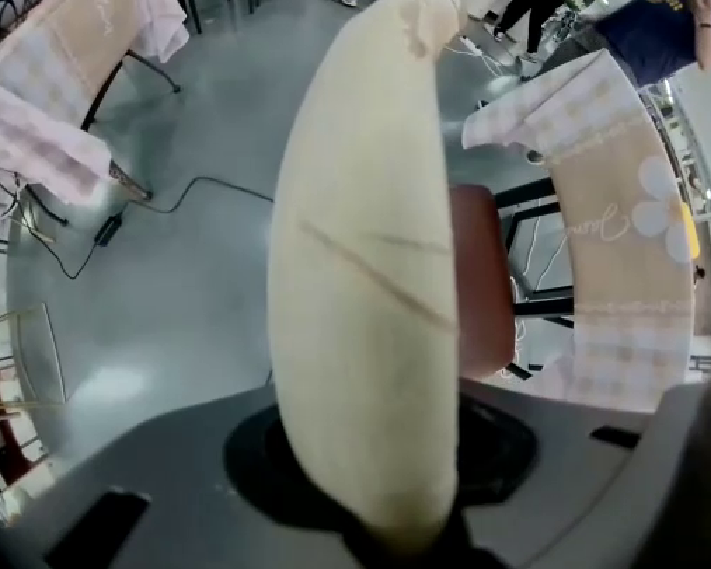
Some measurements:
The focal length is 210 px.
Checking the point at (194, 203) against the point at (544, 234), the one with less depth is the point at (194, 203).
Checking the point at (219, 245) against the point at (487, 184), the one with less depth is the point at (219, 245).
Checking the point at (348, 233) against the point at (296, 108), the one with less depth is the point at (348, 233).
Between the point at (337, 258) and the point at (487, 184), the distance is 115.7 centimeters.
